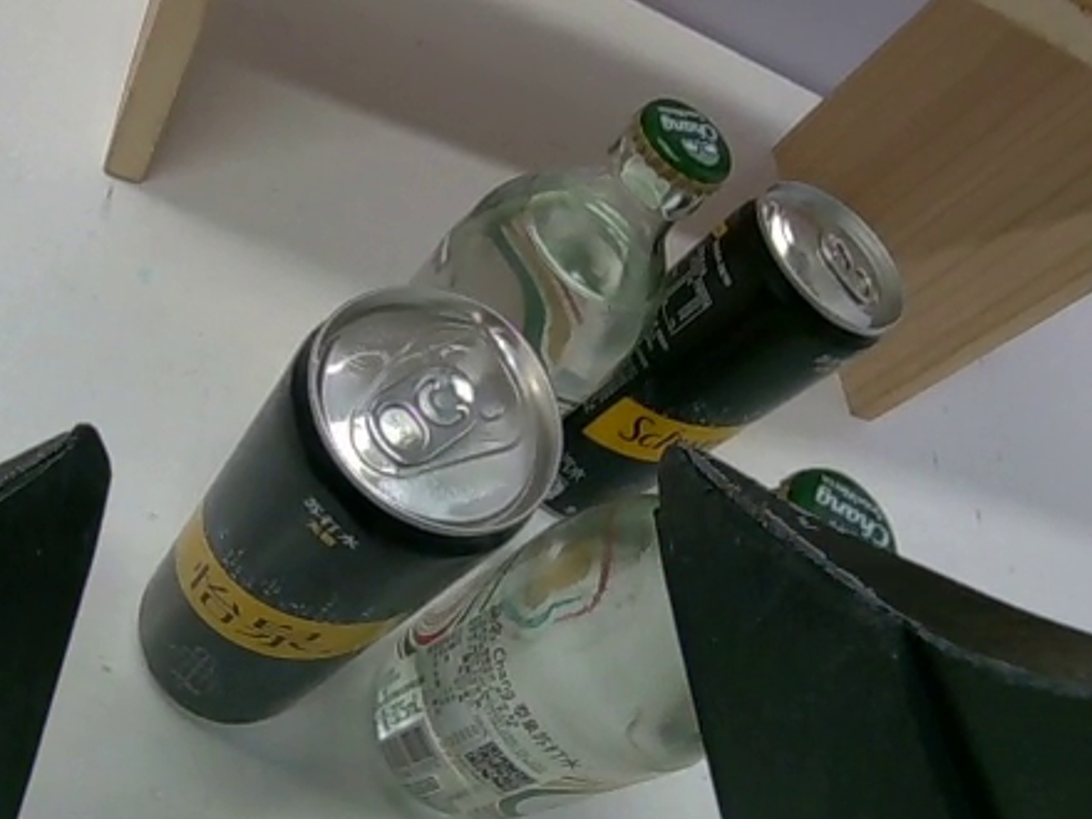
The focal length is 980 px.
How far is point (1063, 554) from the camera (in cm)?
52.7
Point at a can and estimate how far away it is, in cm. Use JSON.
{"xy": [395, 457], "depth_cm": 17.8}
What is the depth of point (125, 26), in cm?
41.0
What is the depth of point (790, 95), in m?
0.67
